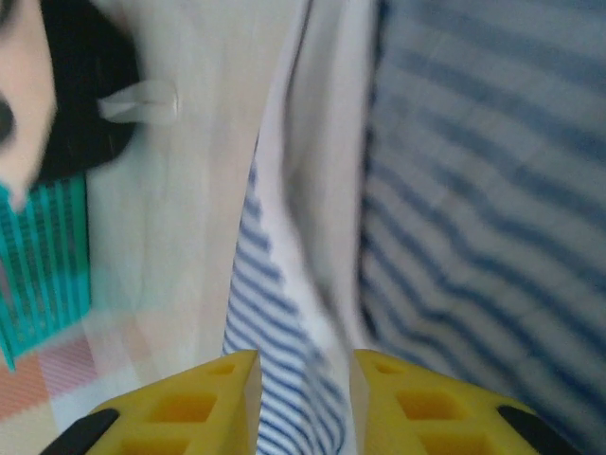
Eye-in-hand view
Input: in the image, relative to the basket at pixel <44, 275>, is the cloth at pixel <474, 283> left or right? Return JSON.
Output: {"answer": "right"}
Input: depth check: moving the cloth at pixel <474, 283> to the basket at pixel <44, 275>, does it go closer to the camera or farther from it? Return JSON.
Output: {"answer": "farther"}
